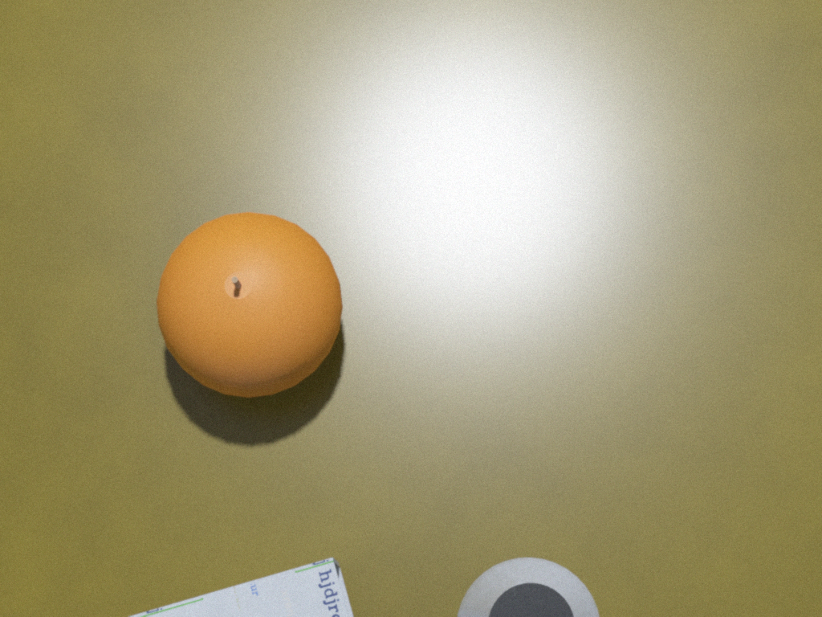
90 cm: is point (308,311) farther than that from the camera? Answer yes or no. no
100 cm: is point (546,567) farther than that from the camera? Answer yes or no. no
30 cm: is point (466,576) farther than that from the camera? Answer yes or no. yes
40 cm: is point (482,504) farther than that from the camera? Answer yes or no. yes
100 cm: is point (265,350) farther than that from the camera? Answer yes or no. no
